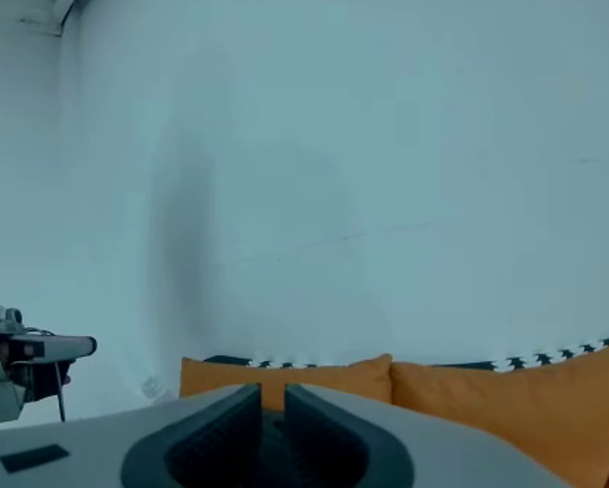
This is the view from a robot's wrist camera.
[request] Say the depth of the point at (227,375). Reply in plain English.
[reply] Looking through the camera, the point at (227,375) is about 45.3 centimetres away.
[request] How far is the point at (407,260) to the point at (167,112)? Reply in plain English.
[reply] As the crow flies, the point at (407,260) to the point at (167,112) is 72.1 centimetres.
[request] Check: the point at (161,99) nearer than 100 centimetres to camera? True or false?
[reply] true
